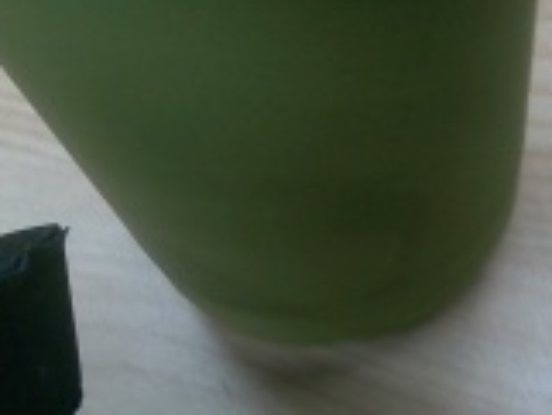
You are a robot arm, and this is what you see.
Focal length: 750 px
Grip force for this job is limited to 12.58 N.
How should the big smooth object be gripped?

Close on it gently and evenly, since its smooth, curved sides could slip.

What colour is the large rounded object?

Green

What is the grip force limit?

12.58 N

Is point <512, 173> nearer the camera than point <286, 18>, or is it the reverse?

point <286, 18>

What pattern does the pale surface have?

Faint wood-like grain

